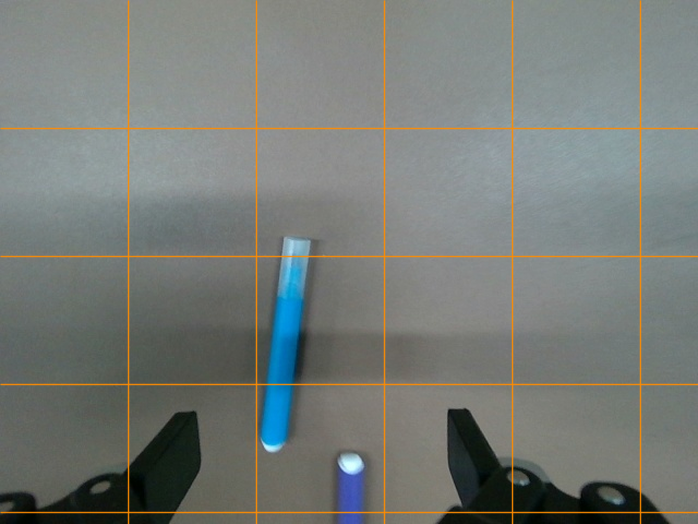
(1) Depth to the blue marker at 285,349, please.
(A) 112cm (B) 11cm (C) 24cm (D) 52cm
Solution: (C) 24cm
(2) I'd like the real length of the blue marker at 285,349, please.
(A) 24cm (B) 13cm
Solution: (B) 13cm
